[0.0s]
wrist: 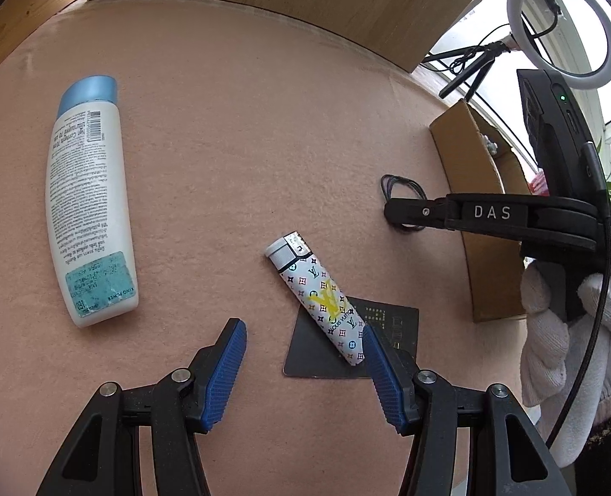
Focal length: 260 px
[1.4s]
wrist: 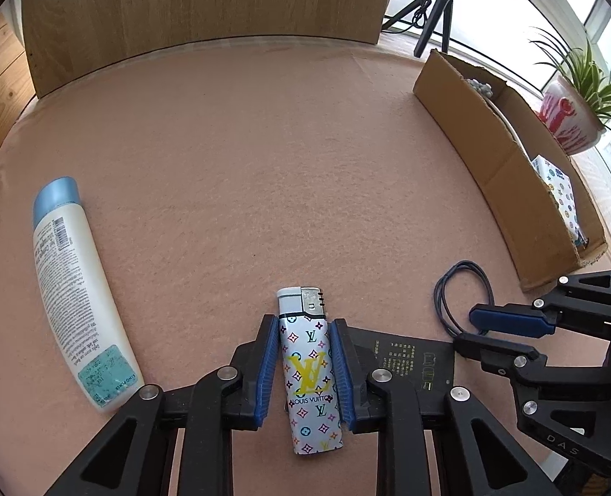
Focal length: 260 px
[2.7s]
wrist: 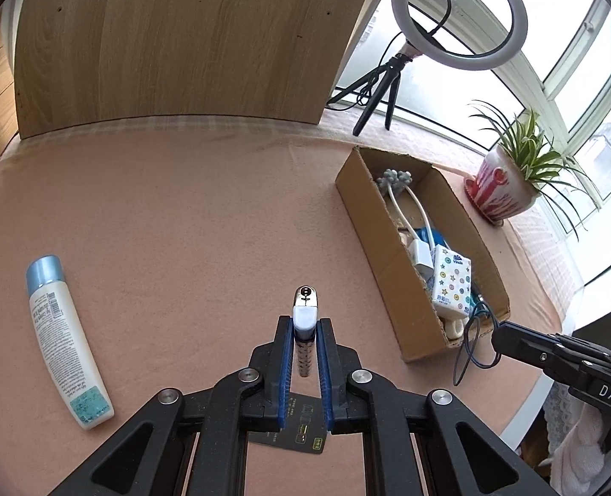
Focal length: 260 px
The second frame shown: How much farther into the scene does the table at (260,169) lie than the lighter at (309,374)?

6.1 centimetres

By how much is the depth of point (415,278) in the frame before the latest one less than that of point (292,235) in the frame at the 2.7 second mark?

12.9 centimetres

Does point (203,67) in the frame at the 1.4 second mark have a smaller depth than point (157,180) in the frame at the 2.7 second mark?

yes

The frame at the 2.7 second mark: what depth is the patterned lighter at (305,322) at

10.7 centimetres

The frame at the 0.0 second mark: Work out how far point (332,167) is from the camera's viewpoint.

18.5 centimetres

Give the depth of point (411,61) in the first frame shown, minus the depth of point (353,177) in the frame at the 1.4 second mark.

16.3 centimetres

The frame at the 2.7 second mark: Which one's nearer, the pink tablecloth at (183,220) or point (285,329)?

point (285,329)

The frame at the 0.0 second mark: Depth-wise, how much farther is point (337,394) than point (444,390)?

6.8 centimetres

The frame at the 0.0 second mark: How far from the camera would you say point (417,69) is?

40.0 centimetres

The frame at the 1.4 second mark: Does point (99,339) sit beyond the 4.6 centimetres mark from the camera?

yes

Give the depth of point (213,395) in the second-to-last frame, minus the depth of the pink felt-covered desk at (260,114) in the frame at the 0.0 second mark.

-10.8 centimetres

